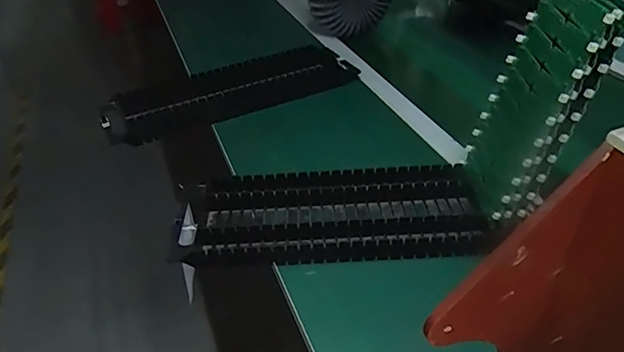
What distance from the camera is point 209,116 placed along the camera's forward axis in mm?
828

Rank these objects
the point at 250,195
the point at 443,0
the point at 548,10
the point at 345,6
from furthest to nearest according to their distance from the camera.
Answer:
the point at 443,0
the point at 345,6
the point at 250,195
the point at 548,10

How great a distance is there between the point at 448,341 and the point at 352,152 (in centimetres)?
70.4

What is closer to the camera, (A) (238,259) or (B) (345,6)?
(A) (238,259)

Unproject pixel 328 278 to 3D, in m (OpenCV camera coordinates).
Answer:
(0.019, 0.118, 0.553)

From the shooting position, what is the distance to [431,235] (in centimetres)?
56.8

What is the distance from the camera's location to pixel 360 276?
21.80 inches

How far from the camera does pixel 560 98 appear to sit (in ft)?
1.494

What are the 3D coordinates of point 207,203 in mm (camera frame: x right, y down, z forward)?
(-138, 36, 633)

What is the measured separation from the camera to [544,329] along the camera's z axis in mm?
324

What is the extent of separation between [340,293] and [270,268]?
0.305ft

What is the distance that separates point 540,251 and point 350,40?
0.931m

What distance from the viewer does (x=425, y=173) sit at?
25.50 inches

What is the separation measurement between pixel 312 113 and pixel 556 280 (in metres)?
0.663

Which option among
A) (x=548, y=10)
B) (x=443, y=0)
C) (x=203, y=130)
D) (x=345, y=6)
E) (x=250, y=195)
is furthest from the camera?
(x=443, y=0)

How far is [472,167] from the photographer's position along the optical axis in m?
0.639

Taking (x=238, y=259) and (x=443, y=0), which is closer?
(x=238, y=259)

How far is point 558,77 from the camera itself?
47.5cm

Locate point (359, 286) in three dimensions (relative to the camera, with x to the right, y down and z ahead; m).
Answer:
(0.054, 0.125, 0.546)

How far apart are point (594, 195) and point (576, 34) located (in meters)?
0.271

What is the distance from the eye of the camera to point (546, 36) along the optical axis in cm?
50.1

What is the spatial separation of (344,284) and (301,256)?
0.058 m
